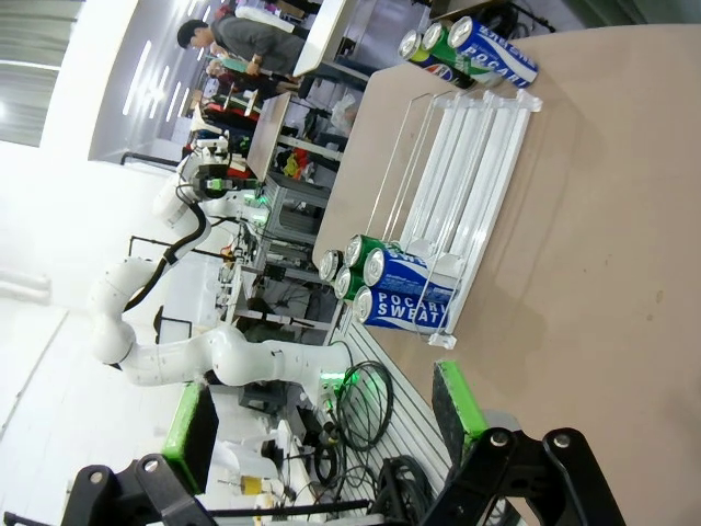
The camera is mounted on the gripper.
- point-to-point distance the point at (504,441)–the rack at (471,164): 21.8 inches.
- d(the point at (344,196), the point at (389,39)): 125.7 inches.
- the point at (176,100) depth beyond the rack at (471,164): 174.6 inches.
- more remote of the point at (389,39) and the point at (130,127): The point at (130,127).
